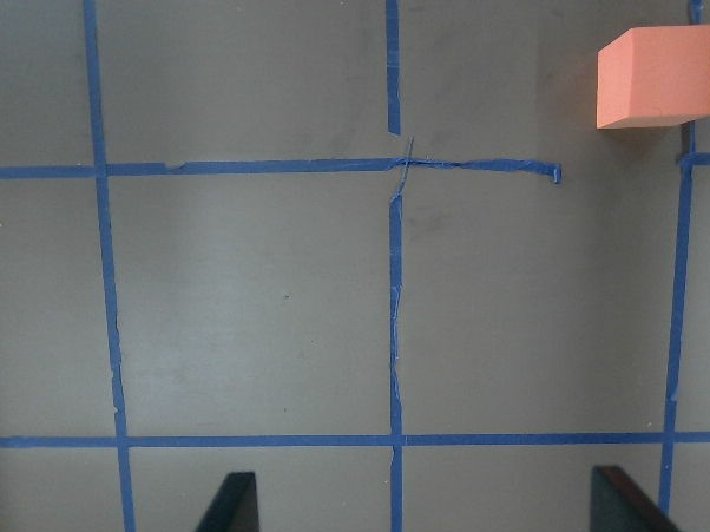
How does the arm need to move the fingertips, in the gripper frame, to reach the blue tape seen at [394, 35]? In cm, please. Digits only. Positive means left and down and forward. (0.3, -22.6, 30.1)
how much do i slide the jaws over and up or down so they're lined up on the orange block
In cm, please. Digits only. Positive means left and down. (-17.9, -18.1)
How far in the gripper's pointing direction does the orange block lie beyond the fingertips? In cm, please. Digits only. 24.2
